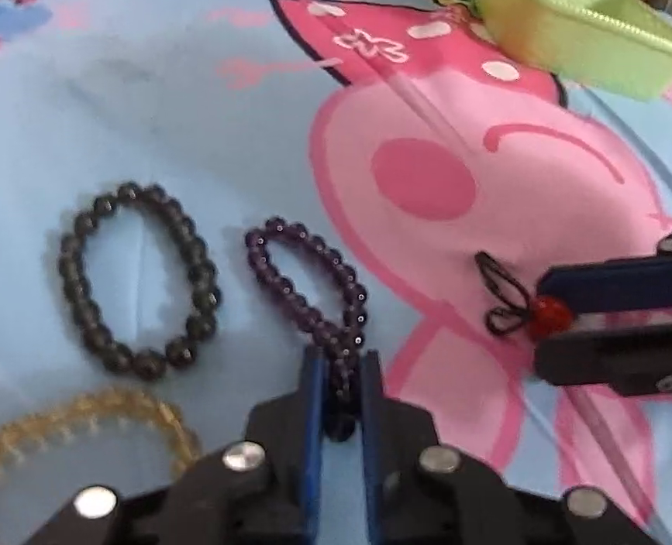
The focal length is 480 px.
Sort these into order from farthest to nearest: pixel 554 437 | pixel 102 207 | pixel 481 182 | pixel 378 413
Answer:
1. pixel 481 182
2. pixel 102 207
3. pixel 554 437
4. pixel 378 413

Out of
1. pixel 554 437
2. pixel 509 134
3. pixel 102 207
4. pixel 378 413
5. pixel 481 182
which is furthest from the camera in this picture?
pixel 509 134

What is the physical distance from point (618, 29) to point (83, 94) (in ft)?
0.988

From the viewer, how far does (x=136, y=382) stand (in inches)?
4.68

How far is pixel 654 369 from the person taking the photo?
103 millimetres

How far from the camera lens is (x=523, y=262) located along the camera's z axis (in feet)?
0.535

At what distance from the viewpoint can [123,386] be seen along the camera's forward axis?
11.7cm

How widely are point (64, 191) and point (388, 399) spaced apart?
13.7 cm

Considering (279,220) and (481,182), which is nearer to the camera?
(279,220)

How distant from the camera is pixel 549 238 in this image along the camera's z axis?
17.3 cm

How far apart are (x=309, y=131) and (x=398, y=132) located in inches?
1.53

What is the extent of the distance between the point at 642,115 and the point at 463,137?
16.2cm

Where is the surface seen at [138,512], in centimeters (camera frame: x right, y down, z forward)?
(-3.4, 4.1, 6.9)

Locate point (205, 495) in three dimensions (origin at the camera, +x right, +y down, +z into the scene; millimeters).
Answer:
(-21, 35, 68)

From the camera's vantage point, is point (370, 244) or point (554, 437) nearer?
point (554, 437)

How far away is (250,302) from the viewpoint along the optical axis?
0.457 feet

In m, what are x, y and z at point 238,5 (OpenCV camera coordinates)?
(-0.066, -0.178, 0.278)

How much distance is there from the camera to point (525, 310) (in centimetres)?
14.7

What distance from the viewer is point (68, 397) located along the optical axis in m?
0.112

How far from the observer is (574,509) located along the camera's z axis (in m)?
0.064

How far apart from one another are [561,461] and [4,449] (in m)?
0.155

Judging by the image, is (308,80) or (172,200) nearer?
(172,200)
